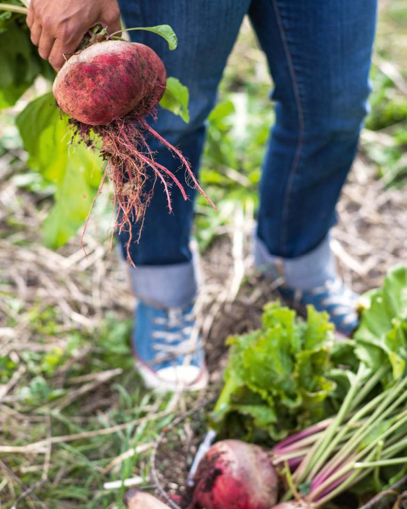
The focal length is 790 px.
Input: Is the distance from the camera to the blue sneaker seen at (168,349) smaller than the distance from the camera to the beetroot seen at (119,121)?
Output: No.
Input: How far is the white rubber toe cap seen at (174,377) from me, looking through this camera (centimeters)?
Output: 107.5 centimetres.
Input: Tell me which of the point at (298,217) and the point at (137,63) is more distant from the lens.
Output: The point at (298,217).
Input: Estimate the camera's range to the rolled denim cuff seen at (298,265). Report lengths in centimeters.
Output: 111.1 centimetres.
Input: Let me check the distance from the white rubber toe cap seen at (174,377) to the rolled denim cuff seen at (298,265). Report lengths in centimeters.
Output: 23.5 centimetres.
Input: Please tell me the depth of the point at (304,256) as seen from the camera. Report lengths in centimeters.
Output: 110.5 centimetres.
